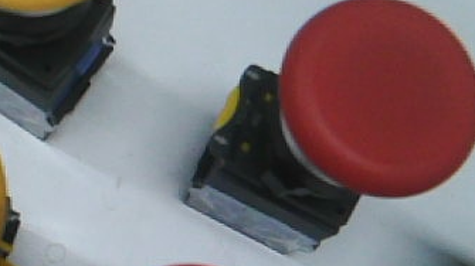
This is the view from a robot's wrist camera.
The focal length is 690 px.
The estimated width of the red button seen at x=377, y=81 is 3.7 cm.
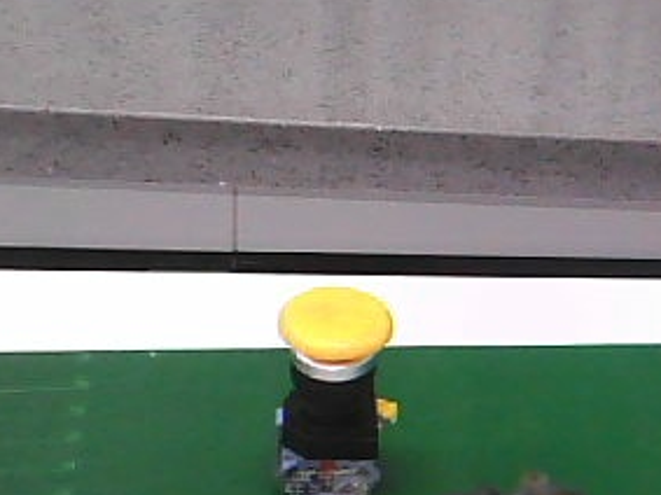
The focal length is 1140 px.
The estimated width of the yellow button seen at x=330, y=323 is 3.8 cm.
